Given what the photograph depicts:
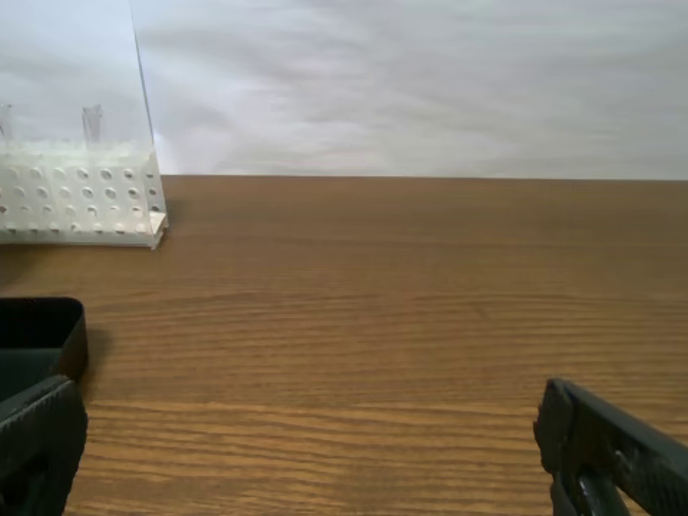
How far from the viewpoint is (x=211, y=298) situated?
398mm

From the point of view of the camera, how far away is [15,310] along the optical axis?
12.46 inches

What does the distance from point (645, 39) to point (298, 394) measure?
55.8 cm

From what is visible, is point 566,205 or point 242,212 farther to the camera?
point 566,205

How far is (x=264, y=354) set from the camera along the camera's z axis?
0.34 meters

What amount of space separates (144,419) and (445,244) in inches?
13.01

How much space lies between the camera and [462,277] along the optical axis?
1.461 feet

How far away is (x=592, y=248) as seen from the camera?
500mm

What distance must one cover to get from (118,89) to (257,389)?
0.43m

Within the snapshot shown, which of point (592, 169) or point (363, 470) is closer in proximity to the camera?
point (363, 470)

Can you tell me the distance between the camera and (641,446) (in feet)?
0.24

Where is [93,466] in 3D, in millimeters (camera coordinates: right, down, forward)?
(-145, 121, 260)

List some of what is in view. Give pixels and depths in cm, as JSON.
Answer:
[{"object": "white wall", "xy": [455, 86], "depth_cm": 57.6}, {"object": "rack", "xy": [69, 204], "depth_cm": 43.2}]

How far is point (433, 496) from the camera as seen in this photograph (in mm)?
262

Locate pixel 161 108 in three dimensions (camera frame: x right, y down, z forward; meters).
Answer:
(-0.227, -0.186, 0.567)

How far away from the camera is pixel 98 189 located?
1.399 feet

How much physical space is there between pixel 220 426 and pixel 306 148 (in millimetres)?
400

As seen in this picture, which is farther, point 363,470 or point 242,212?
point 242,212
